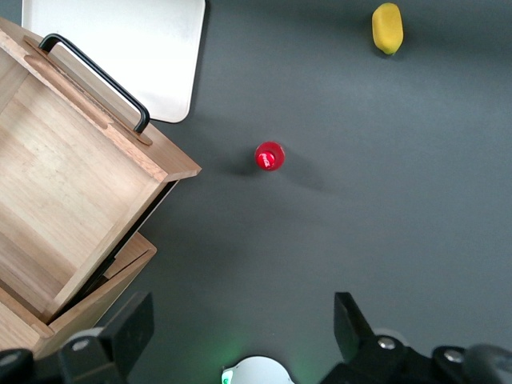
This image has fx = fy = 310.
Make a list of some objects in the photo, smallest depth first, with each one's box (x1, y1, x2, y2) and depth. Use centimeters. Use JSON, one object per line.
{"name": "wooden drawer cabinet", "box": [0, 19, 200, 350], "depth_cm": 46.4}
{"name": "red cup", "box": [254, 142, 286, 171], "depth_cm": 46.4}
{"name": "white tray", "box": [22, 0, 205, 122], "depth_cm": 62.8}

